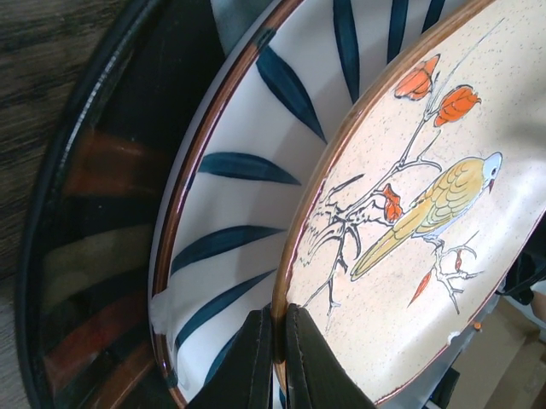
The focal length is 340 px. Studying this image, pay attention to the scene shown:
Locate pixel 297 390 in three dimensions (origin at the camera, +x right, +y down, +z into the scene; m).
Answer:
(0.004, 0.034, 0.061)

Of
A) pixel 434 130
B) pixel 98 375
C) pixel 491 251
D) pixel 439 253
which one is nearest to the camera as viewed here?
pixel 98 375

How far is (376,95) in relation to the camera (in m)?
0.091

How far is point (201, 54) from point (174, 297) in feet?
0.191

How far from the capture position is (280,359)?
9.1 centimetres

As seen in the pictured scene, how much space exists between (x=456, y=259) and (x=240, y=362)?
0.522 feet

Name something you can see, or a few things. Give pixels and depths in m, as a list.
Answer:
- dark plate [94, 221]: 0.060 m

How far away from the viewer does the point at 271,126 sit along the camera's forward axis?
0.290ft

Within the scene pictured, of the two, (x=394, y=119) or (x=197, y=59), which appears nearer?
(x=197, y=59)

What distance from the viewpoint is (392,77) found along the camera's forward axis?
9.2 centimetres

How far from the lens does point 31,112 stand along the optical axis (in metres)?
0.070

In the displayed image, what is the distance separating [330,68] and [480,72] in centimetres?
6.7

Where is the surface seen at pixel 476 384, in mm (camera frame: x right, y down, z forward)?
(1804, 1602, 2980)

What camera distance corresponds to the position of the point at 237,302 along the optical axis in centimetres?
11.0

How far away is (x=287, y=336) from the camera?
7.9cm

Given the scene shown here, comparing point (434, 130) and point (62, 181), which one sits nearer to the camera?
point (62, 181)

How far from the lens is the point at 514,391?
2.907 meters

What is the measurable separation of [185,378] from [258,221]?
5.2cm
